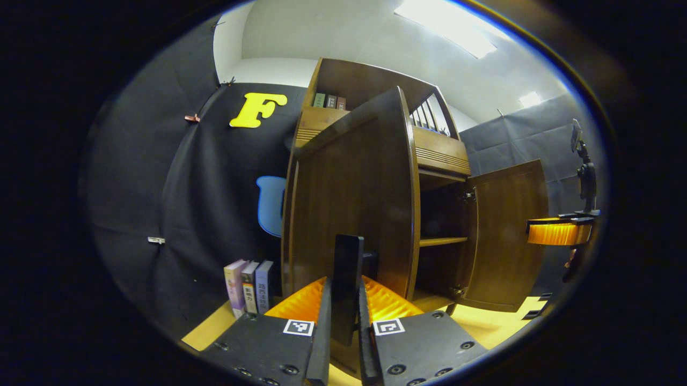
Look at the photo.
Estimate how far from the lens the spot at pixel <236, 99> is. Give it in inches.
About 29.7in from the camera.
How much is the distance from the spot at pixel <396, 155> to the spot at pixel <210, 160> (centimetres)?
Best guess: 88.7cm.
